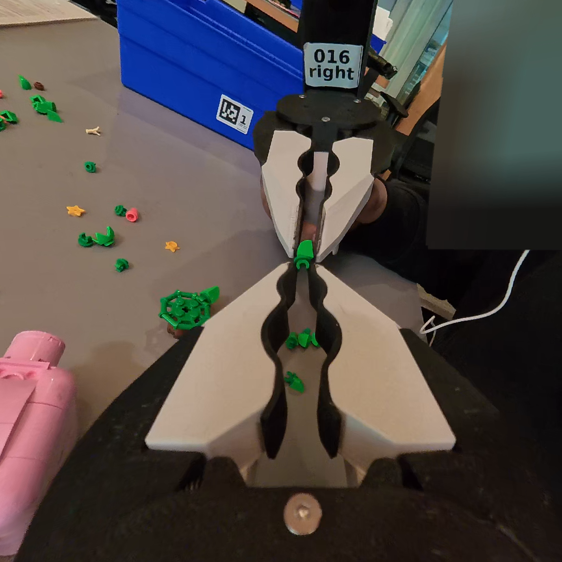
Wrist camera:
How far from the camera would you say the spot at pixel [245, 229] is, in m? 0.303 meters from the camera.
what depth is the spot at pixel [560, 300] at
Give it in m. Its depth is about 0.177 meters.
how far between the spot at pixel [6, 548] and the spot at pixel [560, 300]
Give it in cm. 27.4 centimeters or so.
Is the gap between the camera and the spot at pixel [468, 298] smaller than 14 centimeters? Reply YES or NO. NO
